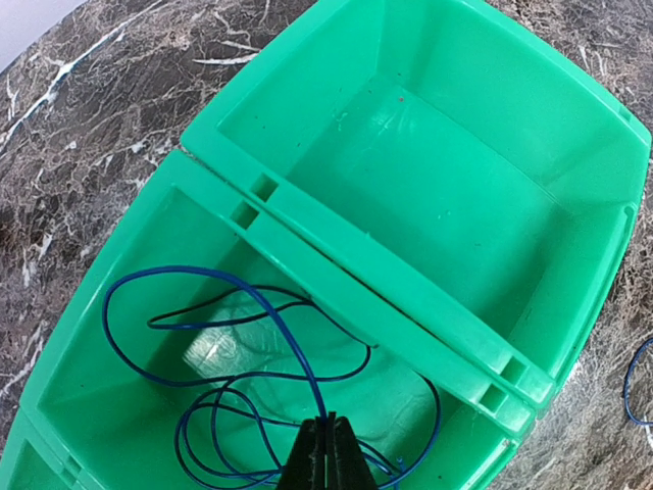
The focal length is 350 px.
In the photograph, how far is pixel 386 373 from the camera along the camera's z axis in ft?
0.526

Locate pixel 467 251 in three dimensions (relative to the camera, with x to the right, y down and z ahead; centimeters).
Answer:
(7.6, 0.3, 16.6)

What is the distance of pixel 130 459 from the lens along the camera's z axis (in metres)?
0.106

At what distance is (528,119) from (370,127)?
0.082 meters

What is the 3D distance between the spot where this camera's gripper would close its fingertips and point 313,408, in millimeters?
72

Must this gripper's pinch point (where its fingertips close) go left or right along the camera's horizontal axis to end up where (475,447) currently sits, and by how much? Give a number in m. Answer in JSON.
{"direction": "right", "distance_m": 0.064}

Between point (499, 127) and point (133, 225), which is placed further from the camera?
point (499, 127)

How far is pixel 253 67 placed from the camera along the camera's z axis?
0.345ft

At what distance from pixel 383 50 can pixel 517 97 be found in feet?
0.243

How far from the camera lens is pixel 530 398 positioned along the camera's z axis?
0.083m

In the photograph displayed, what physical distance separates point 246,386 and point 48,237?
0.168 m

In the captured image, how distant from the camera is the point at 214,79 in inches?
7.71

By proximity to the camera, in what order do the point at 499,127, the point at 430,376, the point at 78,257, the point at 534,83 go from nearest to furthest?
1. the point at 430,376
2. the point at 534,83
3. the point at 499,127
4. the point at 78,257

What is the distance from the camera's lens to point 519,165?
6.58 inches

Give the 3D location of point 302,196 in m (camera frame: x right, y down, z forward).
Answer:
(-0.004, -0.014, 0.096)

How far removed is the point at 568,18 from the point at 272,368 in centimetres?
33.1

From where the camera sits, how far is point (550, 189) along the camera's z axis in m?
0.163

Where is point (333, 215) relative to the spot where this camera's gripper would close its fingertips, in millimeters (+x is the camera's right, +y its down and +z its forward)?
(2, -62, 2)

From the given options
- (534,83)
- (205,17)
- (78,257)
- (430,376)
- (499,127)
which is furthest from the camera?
(205,17)

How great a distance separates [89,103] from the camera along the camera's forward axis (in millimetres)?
203

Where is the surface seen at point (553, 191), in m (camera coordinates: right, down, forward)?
(0.131, -0.030, 0.163)

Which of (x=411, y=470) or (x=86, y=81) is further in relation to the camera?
(x=86, y=81)

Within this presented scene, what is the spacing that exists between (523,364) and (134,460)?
0.143 m

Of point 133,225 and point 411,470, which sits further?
point 411,470

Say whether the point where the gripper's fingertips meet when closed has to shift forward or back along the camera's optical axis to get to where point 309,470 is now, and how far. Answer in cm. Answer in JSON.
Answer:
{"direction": "back", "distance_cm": 2.7}

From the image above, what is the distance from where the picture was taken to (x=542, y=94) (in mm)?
118

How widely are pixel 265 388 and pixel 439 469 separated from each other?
0.303ft
